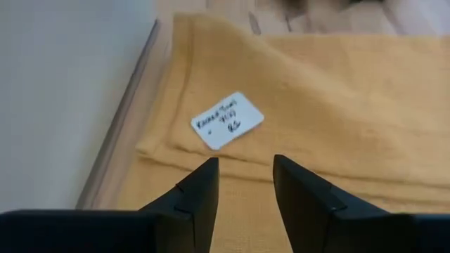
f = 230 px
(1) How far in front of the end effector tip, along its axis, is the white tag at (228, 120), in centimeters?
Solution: 7.7 cm or so.
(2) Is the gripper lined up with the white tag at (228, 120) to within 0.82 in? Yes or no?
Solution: Yes
